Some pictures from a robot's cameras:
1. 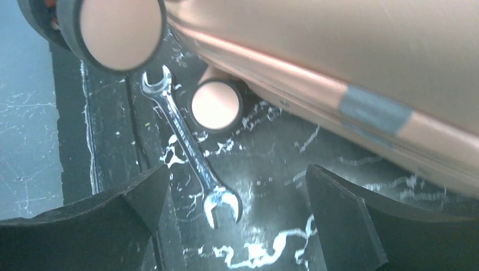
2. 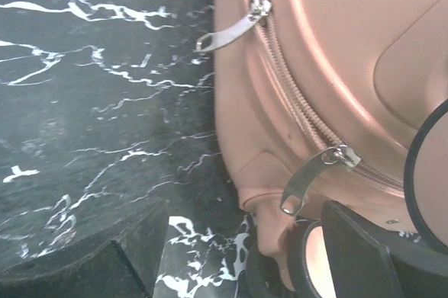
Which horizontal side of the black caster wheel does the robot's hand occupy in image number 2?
left
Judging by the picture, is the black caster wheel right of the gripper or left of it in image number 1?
left
